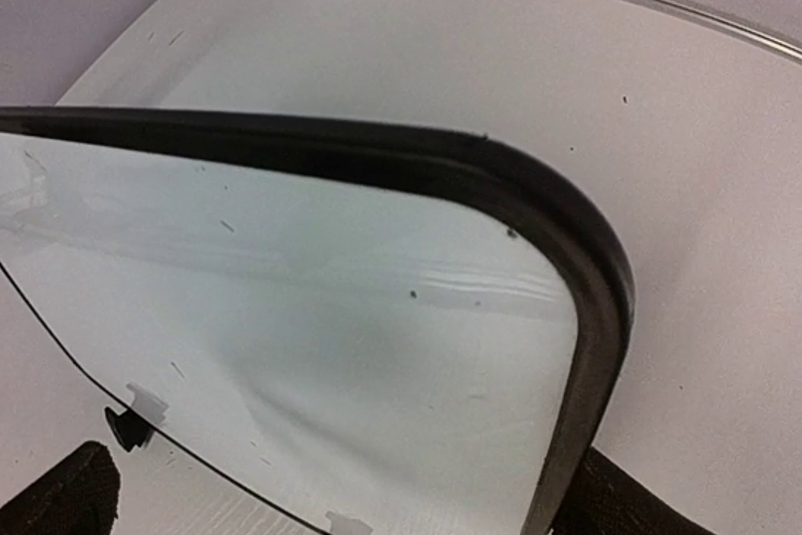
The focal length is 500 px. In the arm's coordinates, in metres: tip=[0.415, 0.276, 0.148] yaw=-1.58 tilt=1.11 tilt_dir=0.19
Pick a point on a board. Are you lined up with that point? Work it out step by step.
Board: at (287, 291)
Where the gripper would land if it went straight down: (373, 478)
Gap right in the picture ≈ 0.006 m (measured in the arm's xy plane; from this camera angle, the point appears left of the landing spot)
Gap up in the picture ≈ 0.023 m
Picture right, in the arm's axes = (cos(yaw), sin(yaw)) = (cos(-1.58), sin(-1.58)) = (-0.009, -1.000)
Picture up, in the arm's axes = (-sin(yaw), cos(yaw)) = (1.000, -0.009)
Move = gap right * picture right + gap up * picture up = 0.006 * (-0.009, -1.000) + 0.023 * (1.000, -0.009) = (0.023, -0.006) m
Target = tip + move = (0.415, 0.276) + (0.023, -0.006) = (0.438, 0.270) m
Length of the move = sqrt(0.023^2 + (-0.006)^2) = 0.024 m
Lined up (within 0.02 m)? 0.024 >= 0.02, so no
